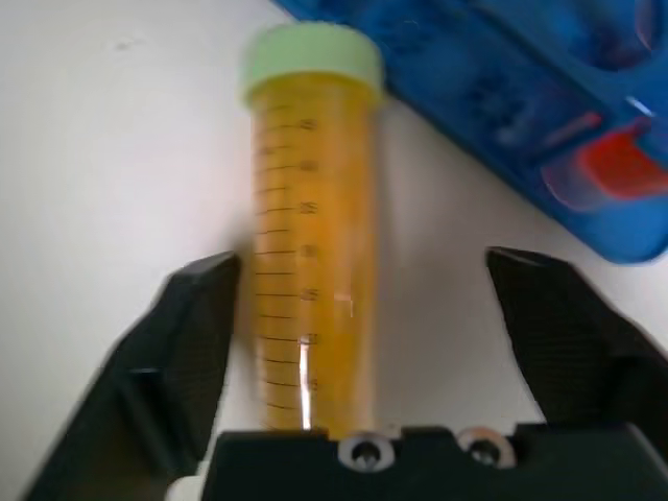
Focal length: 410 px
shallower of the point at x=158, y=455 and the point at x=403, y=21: The point at x=158, y=455.
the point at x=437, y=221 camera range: 11.7 cm.
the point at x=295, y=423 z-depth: 9.1 cm.
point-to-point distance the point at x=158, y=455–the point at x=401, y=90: 10.5 cm.
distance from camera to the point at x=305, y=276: 8.8 cm.
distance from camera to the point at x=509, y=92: 10.2 cm.
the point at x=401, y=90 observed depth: 11.7 cm.
